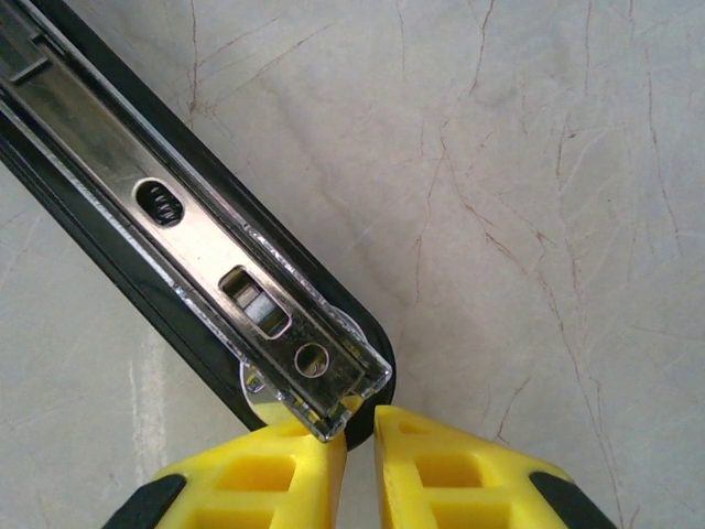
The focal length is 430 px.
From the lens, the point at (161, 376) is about 10.6 centimetres away.
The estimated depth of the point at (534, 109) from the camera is 10.3 centimetres.
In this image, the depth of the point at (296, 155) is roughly 10.4 centimetres.
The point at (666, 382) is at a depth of 10.4 centimetres.
